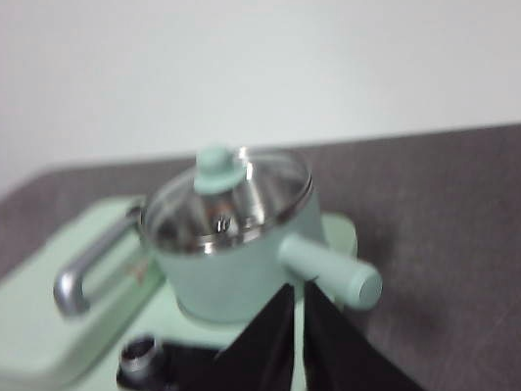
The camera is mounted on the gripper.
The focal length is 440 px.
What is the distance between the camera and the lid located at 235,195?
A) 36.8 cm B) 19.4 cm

A) 36.8 cm

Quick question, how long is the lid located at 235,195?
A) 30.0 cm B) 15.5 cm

B) 15.5 cm

